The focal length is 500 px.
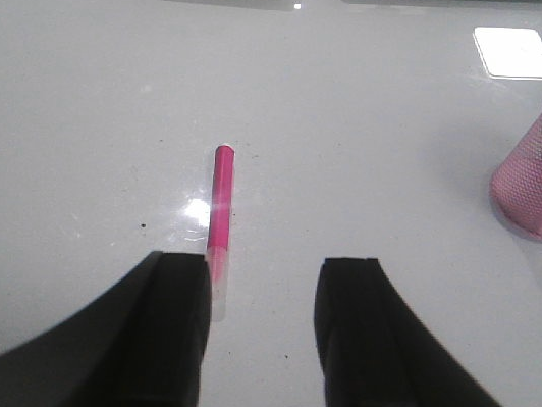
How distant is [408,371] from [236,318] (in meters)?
0.276

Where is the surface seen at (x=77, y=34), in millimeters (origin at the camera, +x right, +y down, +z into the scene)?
(-190, -166, 485)

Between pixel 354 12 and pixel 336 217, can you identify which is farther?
pixel 354 12

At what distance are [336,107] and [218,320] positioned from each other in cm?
22.5

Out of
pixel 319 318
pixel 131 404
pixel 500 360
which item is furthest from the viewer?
pixel 500 360

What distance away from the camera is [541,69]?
50.7 centimetres

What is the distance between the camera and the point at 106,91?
44.9 centimetres

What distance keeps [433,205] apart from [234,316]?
18.5 centimetres

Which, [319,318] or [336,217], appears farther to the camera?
[336,217]

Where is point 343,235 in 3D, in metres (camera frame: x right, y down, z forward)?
(0.056, 0.024, 0.389)

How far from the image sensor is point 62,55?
46.8 cm

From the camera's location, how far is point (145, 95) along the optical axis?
45.0cm

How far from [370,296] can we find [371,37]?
464 millimetres

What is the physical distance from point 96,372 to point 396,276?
0.325 m

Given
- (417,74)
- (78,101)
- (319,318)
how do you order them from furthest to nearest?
(417,74) → (78,101) → (319,318)

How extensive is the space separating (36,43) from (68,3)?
0.065 metres

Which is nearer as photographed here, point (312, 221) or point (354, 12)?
point (312, 221)

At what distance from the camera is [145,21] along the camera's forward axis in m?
0.502

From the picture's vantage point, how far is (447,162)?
0.434m

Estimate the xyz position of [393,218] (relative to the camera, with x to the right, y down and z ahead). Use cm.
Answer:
(9.8, 1.2, 40.0)

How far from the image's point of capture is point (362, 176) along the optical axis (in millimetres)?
420

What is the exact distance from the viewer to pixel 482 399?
7.5cm

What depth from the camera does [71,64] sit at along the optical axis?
46.3 cm
